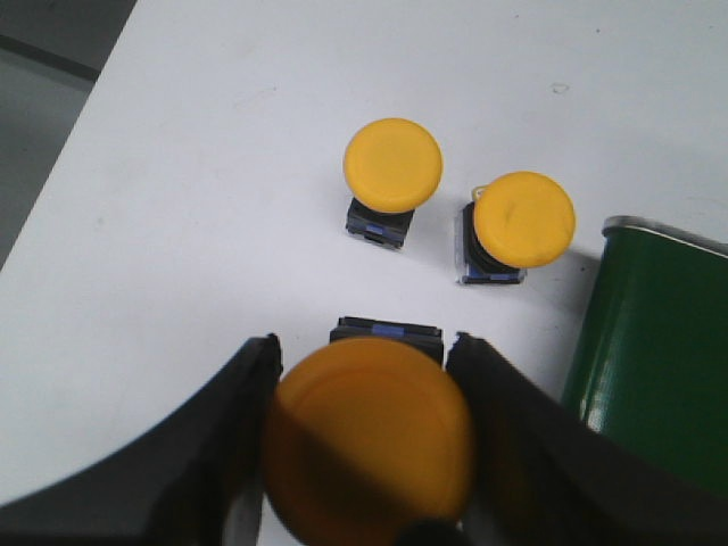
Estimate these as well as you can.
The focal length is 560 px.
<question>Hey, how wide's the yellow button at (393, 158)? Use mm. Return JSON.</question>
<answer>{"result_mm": 37}</answer>
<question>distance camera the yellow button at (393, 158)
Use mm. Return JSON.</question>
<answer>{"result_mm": 215}</answer>
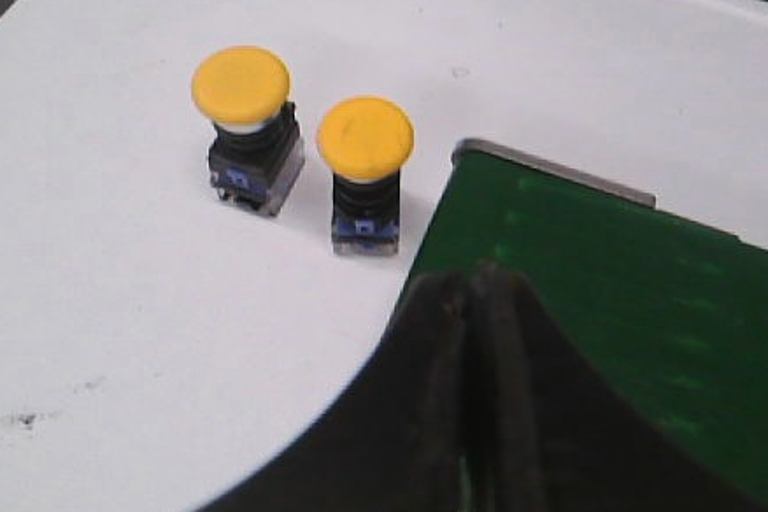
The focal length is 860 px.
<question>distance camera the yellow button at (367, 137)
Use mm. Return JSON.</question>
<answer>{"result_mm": 335}</answer>
